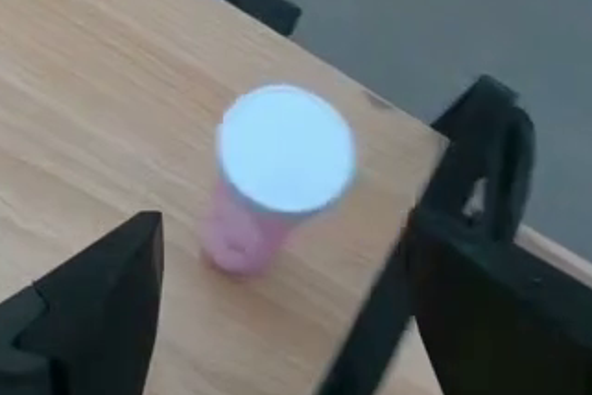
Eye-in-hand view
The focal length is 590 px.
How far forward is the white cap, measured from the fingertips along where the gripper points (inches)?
0.3 in
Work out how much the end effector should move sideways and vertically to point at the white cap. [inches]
left 0.0 in, up 0.6 in
